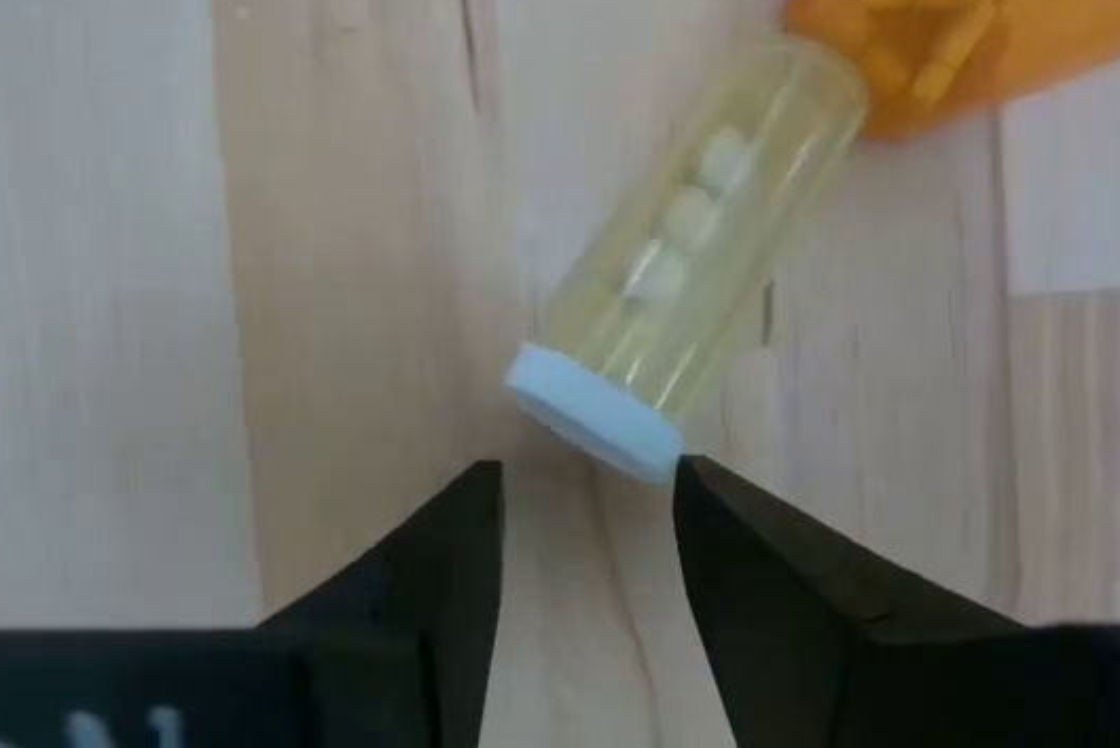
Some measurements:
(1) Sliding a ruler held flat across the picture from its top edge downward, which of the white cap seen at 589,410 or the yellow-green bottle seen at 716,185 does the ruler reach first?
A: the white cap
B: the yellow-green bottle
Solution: B
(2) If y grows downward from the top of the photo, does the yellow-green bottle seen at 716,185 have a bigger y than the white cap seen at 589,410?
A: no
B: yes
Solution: A
